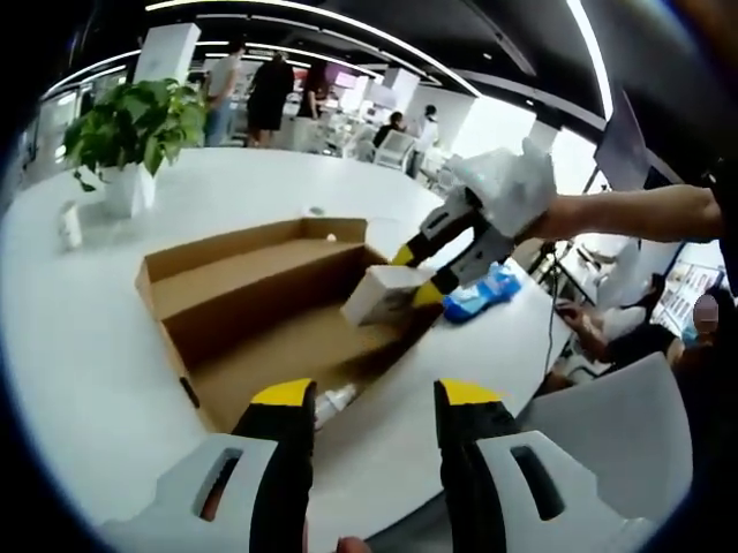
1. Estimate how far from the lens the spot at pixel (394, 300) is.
Approx. 0.230 metres.
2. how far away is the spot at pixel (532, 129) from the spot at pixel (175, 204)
Approx. 5.862 metres.
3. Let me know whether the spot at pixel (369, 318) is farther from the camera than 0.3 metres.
No.
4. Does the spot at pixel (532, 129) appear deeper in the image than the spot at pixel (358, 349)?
Yes.
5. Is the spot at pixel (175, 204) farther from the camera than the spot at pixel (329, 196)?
No.
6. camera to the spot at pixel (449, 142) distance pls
Approx. 5.079 metres.
